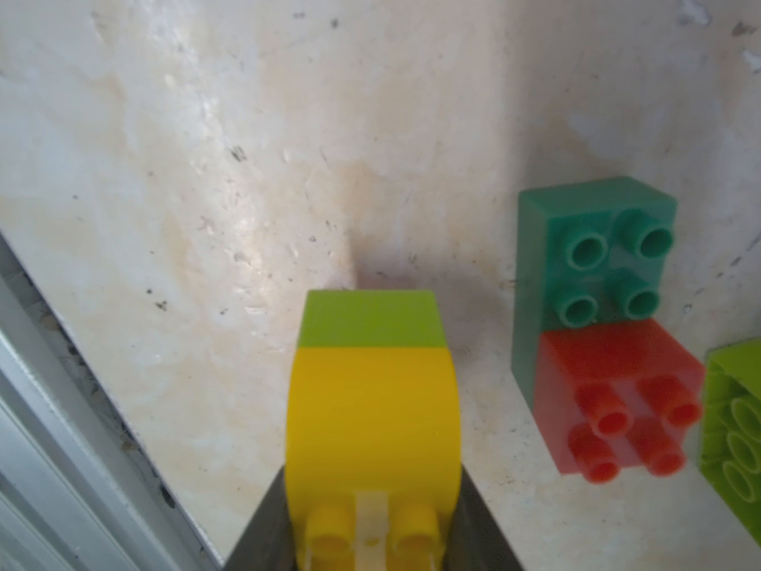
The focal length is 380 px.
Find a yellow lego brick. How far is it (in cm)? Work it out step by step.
Position in the image: (371, 405)
Edge pixels: (286, 458), (459, 458)
Span in the image = 459 - 286 = 173 px
Physical span ≈ 3.3 cm
Depth = focal length · physical span / span in the image = 380 · 3.3 / 173 = 7.2 cm
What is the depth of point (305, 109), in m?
0.099
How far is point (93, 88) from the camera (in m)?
0.097
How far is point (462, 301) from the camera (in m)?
0.124
